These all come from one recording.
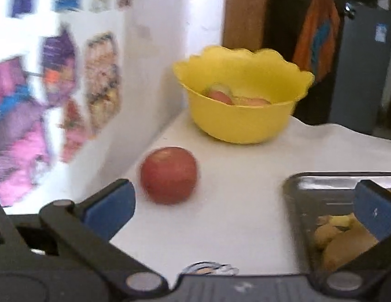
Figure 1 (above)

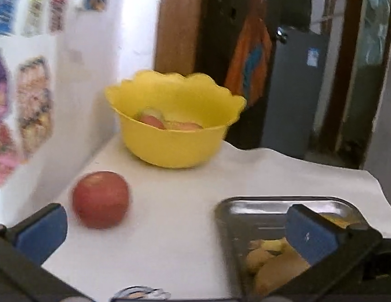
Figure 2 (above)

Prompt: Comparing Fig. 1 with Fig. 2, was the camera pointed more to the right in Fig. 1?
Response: No

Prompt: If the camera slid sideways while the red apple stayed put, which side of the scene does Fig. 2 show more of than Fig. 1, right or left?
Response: Right

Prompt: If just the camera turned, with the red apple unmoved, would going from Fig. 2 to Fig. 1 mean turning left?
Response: Yes

